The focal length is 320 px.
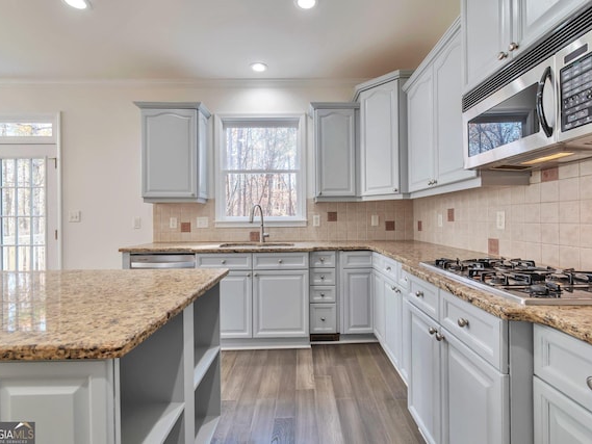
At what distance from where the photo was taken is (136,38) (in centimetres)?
266

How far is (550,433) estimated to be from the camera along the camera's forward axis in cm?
84

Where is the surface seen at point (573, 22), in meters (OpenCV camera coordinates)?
(0.84, -0.61, 0.96)

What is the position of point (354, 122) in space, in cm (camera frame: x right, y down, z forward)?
(57, -98, 312)

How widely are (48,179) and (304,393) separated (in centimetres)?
338

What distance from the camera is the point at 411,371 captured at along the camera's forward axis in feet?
5.67

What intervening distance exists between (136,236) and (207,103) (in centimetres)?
161

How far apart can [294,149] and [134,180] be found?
1.75 metres

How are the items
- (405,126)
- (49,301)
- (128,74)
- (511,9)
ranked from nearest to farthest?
(49,301) → (511,9) → (405,126) → (128,74)

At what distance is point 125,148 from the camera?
3447mm

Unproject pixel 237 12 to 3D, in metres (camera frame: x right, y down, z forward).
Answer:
(-0.42, -1.51, 2.32)

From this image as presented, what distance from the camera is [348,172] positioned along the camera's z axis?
3.14 metres

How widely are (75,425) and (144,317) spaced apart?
0.25 m

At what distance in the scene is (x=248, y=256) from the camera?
2.78 m

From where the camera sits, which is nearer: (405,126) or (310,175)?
(405,126)

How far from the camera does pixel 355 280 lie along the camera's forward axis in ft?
9.30

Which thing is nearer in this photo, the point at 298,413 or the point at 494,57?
the point at 494,57

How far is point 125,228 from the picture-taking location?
3.47 meters

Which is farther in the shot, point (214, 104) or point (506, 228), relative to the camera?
point (214, 104)

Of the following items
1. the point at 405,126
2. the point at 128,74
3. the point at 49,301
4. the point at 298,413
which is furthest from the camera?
the point at 128,74

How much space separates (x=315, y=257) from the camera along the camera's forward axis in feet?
9.33

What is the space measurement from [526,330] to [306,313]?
2.01 m

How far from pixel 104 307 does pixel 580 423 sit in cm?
126
